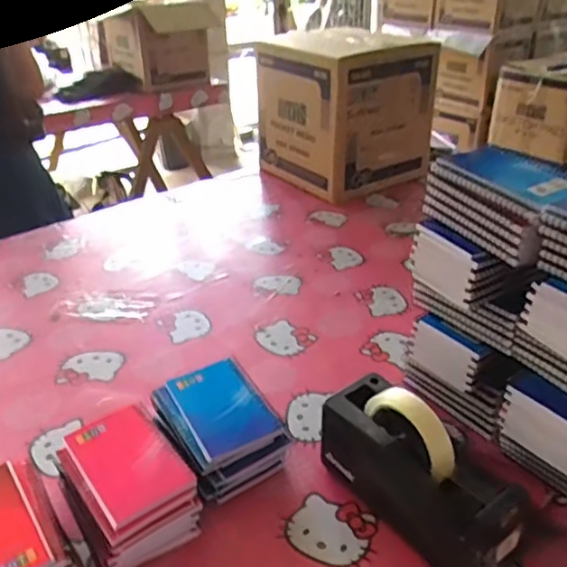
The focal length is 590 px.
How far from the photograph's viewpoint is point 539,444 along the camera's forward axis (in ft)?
1.844

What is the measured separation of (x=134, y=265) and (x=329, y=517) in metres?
0.606

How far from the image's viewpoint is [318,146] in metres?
1.215

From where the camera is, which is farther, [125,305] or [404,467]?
[125,305]

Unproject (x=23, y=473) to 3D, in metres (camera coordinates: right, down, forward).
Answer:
(-0.249, 0.183, 0.564)

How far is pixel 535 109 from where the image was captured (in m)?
2.086

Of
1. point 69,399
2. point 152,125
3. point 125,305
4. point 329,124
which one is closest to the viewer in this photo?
point 69,399

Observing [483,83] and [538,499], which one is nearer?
[538,499]

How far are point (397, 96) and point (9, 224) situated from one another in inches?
49.22

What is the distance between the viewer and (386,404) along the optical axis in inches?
21.61

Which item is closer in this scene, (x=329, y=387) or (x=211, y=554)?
(x=211, y=554)

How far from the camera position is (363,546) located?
54.9cm

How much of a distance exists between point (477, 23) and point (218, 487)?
89.48 inches

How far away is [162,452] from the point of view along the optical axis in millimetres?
569

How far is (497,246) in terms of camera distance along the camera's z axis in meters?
0.558

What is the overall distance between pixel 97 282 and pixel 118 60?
1422 mm

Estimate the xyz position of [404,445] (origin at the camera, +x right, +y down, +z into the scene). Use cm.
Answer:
(11.0, 14.8, 53.7)

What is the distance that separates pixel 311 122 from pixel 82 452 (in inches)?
33.36

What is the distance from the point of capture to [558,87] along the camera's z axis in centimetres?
201.6

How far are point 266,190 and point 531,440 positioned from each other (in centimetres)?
93.1

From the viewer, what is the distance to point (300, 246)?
1081mm

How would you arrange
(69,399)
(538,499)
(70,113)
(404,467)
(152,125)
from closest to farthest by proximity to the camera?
(404,467) → (538,499) → (69,399) → (70,113) → (152,125)

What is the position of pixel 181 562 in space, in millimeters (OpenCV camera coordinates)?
(-94, 257, 540)
